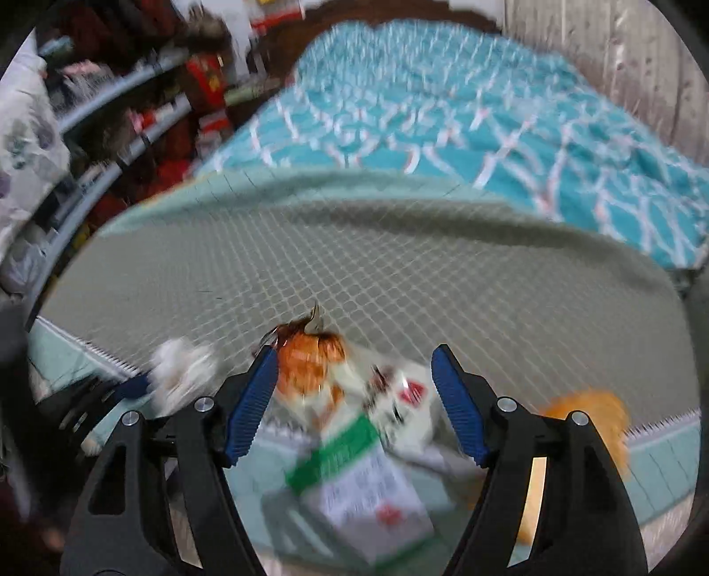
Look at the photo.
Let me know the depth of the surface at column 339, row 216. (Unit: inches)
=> 11 inches
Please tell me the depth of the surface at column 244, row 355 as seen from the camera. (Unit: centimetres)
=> 20 centimetres
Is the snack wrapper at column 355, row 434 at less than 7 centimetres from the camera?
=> no
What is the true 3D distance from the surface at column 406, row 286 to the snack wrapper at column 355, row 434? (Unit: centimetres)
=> 12 centimetres
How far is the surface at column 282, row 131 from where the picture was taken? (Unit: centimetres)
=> 52 centimetres
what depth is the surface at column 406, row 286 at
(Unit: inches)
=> 8 inches
